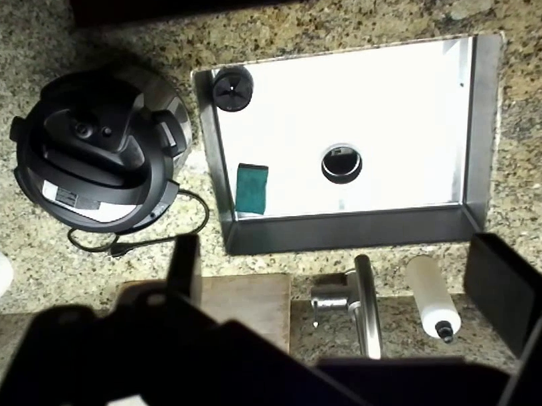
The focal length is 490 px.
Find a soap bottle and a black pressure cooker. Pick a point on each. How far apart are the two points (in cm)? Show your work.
Soap bottle: pixel (429, 293), depth: about 90.8 cm
Black pressure cooker: pixel (102, 152), depth: about 68.1 cm
Offset across the image: about 58.9 cm
Depth offset = 90.8 - 68.1 = 22.7 cm
Total distance = sqrt(offset across the image^2 + depth offset^2) = sqrt(58.9^2 + 22.7^2) = 63.1 cm
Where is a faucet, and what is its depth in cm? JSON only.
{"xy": [365, 306], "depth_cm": 69.1}
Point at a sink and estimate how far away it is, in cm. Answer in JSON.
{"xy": [346, 229], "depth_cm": 107.9}
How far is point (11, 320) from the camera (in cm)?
113.4
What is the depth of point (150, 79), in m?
0.81
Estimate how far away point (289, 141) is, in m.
1.09
